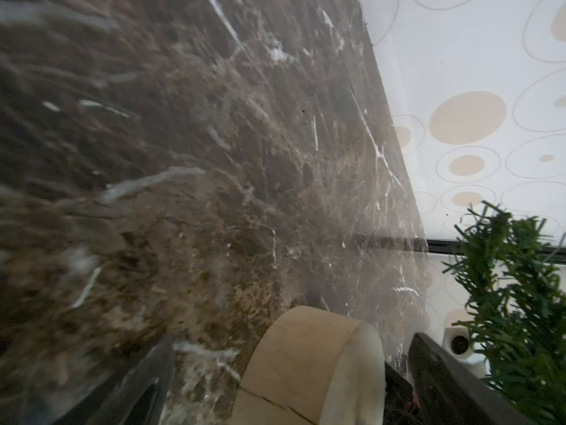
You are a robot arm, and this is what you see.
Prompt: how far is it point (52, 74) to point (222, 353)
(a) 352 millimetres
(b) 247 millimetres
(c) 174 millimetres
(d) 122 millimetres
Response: (d)

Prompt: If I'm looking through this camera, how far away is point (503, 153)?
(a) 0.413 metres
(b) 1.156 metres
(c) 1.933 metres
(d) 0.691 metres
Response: (a)

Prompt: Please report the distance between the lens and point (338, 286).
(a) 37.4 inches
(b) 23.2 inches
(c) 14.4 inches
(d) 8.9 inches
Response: (d)

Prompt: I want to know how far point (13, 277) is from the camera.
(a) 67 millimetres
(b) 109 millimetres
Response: (a)

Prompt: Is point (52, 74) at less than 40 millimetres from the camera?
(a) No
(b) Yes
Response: (a)

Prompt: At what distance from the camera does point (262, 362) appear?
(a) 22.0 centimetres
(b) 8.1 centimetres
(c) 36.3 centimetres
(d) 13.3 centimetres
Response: (d)

